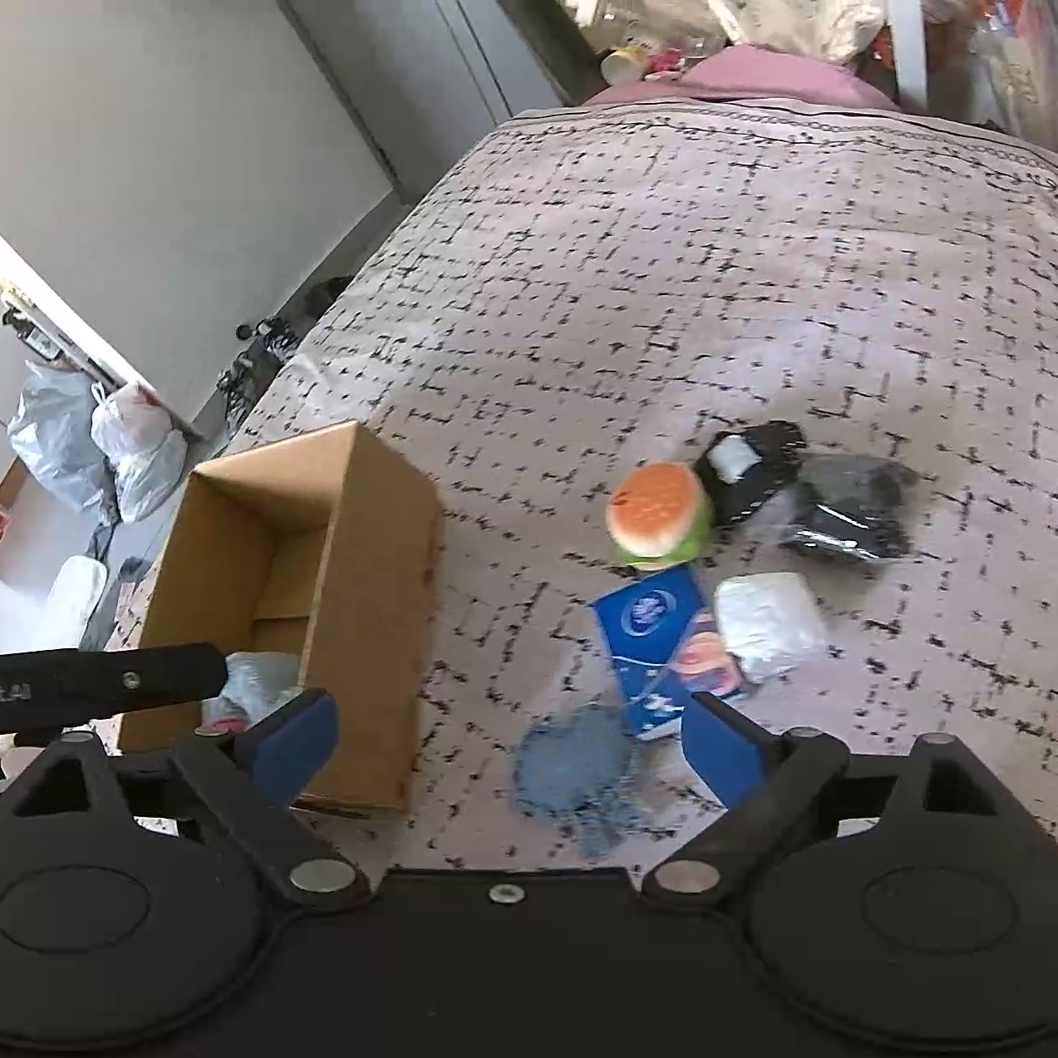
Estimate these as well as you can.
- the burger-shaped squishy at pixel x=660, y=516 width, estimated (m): 0.05
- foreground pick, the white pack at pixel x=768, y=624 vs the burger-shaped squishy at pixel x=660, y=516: white pack
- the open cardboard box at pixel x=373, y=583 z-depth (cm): 31
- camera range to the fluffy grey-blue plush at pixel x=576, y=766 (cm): 27
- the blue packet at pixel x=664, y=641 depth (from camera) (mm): 273
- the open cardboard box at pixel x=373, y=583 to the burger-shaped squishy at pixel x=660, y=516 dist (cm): 15
